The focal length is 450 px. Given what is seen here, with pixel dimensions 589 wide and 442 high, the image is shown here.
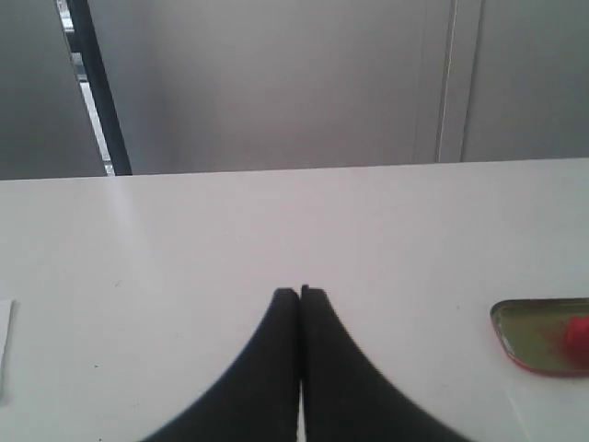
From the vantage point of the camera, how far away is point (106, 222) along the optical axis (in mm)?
638

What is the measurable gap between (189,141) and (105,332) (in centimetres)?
52.6

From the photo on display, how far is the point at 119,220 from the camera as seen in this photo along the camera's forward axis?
64.2cm

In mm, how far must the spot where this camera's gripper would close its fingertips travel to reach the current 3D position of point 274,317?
23

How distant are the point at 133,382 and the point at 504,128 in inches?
31.44

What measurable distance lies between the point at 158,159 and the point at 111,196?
0.224m

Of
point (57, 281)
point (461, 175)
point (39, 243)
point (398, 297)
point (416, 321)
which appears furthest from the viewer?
point (461, 175)

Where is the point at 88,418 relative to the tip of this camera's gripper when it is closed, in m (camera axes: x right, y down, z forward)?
(-0.161, 0.139, 0.238)

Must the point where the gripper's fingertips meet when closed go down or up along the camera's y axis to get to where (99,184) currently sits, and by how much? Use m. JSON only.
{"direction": "up", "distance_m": 0.057}

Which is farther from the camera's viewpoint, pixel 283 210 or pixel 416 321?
pixel 283 210

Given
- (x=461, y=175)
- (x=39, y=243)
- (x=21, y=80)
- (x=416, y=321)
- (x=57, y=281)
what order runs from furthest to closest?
(x=21, y=80), (x=461, y=175), (x=39, y=243), (x=57, y=281), (x=416, y=321)

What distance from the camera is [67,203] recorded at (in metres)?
0.701

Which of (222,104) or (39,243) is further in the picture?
(222,104)

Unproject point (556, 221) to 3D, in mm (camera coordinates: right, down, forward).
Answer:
(330, 27, 574)

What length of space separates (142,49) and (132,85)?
7.0 centimetres

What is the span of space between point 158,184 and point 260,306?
36.3cm

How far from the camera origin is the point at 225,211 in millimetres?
650

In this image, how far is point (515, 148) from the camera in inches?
35.81

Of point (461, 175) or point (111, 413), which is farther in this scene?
point (461, 175)

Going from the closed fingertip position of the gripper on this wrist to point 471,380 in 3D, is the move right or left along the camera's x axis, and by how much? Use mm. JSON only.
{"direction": "right", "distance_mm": 142}

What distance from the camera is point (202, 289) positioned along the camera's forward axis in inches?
19.40

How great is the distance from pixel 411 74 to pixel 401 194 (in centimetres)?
29.9

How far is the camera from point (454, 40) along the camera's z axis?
0.816 meters

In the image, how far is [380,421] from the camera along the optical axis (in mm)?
63

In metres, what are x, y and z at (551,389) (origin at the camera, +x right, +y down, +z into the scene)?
(0.203, 0.148, 0.359)

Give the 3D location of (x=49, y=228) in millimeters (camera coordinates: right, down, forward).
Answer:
(-336, 40, 630)

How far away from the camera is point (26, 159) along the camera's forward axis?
884mm
